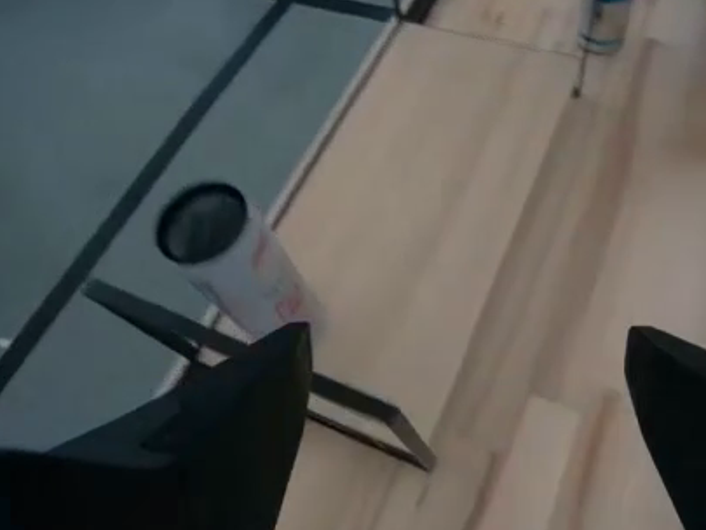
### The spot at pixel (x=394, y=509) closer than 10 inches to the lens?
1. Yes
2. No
2. No

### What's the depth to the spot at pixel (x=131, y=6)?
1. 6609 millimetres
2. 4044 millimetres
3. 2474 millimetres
3. 2474 millimetres

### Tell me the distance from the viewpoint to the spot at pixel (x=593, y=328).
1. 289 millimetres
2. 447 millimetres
2. 447 millimetres

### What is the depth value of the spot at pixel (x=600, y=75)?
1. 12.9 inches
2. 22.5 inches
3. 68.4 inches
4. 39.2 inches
2. 22.5 inches

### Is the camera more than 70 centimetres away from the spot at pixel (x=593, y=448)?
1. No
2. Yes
1. No

